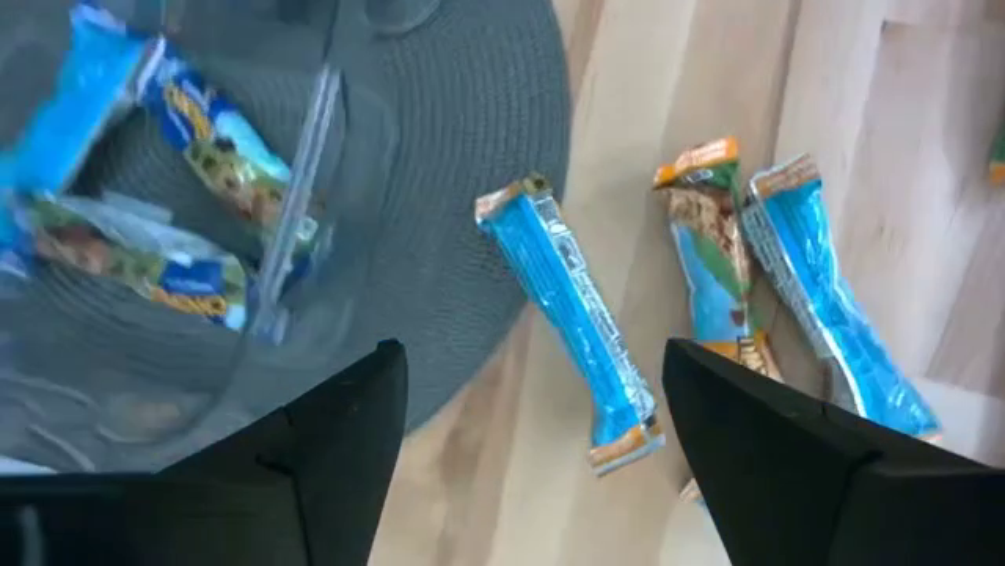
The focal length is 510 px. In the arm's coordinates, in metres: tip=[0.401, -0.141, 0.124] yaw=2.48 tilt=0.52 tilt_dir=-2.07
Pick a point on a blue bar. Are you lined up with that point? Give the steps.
Blue bar: pixel (569, 319)
Spot straight below the gripper: (549, 361)
Offset right in the image: about 0.008 m
Offset up in the image: about 0.017 m
Image right, in the arm's axes = (cos(yaw), sin(yaw)) = (cos(2.48), sin(2.48)) = (-0.789, 0.614)
Image up, in the arm's axes = (-sin(yaw), cos(yaw)) = (-0.614, -0.789)
Move = offset right * image right + offset up * image up = 0.008 * (-0.789, 0.614) + 0.017 * (-0.614, -0.789) = (-0.017, -0.009) m
New position = tip + move = (0.401, -0.141) + (-0.017, -0.009) = (0.384, -0.150) m
Length of the move = sqrt((-0.017)^2 + (-0.009)^2) = 0.019 m
Lined up (within 0.02 m)? 0.019 < 0.02, so yes
